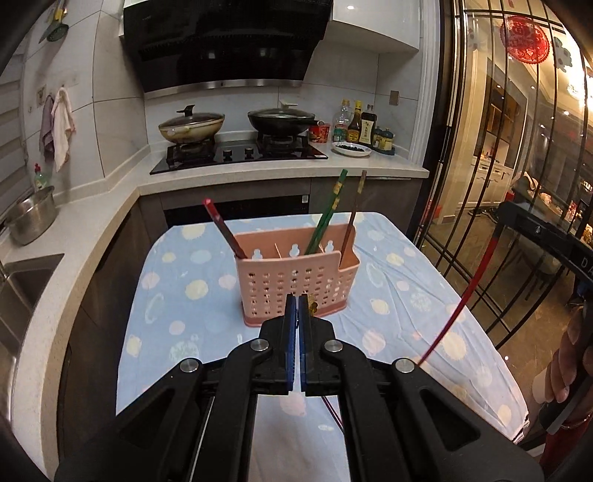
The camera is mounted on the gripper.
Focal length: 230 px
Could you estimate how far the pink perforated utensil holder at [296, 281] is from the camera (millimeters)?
310 mm

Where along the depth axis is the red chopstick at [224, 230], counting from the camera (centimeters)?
22.5 cm

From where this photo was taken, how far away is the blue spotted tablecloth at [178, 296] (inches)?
15.0 in

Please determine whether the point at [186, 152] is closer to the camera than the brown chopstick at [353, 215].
no

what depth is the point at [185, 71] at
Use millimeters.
818 mm

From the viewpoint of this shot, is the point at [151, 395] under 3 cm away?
no

